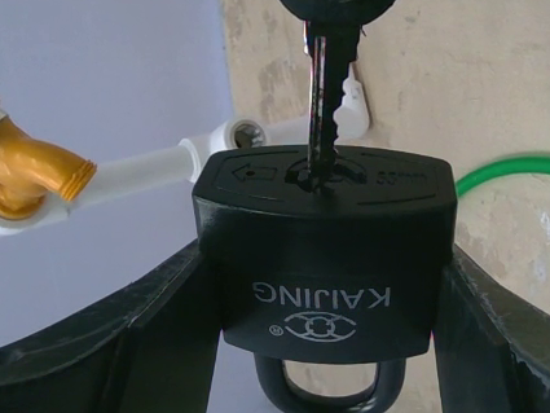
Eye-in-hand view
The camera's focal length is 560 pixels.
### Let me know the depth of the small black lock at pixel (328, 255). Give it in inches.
4

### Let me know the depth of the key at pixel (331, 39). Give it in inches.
4

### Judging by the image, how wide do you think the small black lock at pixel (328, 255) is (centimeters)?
5

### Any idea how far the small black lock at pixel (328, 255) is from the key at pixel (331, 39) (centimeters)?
4

